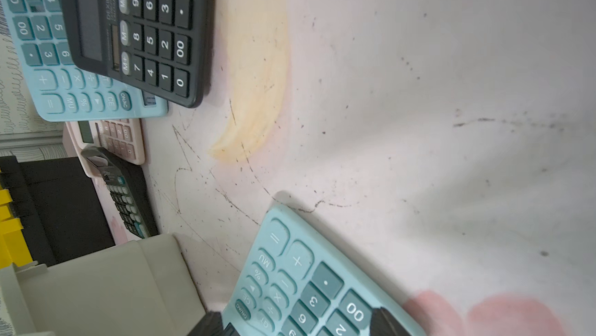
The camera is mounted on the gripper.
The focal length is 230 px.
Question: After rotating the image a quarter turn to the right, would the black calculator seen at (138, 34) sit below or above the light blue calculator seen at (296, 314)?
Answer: Above

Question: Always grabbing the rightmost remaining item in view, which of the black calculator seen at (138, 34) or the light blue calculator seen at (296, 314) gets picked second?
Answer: The black calculator

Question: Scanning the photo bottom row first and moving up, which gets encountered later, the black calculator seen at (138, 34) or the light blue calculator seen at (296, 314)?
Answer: The black calculator

